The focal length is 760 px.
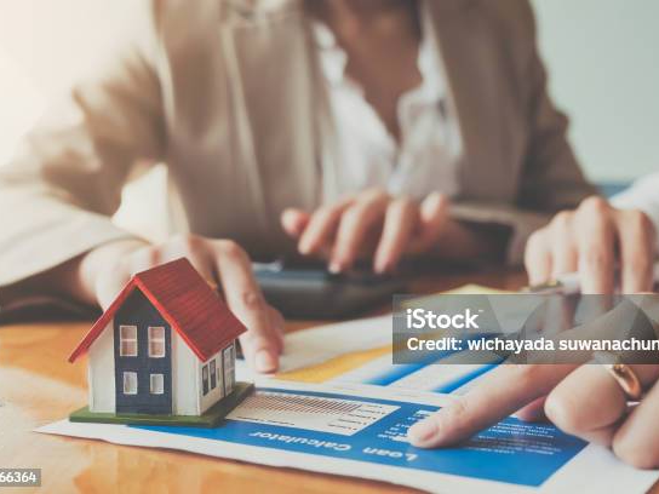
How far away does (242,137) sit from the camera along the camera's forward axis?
1091mm

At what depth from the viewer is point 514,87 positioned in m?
1.29

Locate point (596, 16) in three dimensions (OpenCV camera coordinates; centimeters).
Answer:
(76, -65, 216)

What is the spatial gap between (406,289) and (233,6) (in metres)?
0.53

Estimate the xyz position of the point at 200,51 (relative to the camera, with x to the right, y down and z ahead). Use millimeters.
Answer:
(-183, -277, 1075)

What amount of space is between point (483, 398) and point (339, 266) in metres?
0.50

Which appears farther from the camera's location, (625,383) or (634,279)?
(634,279)

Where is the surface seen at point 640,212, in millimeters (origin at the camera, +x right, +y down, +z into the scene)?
(282, -31, 691)

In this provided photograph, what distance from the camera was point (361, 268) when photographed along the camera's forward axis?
3.06ft

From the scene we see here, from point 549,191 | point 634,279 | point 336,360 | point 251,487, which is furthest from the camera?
point 549,191

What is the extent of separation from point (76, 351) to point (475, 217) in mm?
726

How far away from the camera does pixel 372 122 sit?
3.78 ft

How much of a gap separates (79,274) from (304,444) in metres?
0.41

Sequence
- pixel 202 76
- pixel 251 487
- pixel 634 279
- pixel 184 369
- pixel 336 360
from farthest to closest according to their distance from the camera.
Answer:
pixel 202 76 > pixel 634 279 > pixel 336 360 > pixel 184 369 > pixel 251 487

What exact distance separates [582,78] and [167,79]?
1497 millimetres

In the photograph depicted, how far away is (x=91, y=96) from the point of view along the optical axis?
3.32ft

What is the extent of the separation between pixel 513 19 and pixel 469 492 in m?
1.14

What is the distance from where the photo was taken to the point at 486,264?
3.30 ft

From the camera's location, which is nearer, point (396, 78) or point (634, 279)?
point (634, 279)

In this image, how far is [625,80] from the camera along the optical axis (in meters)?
2.15

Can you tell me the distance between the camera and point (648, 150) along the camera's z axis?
214cm

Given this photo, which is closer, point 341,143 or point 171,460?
point 171,460

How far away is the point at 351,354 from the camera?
54cm
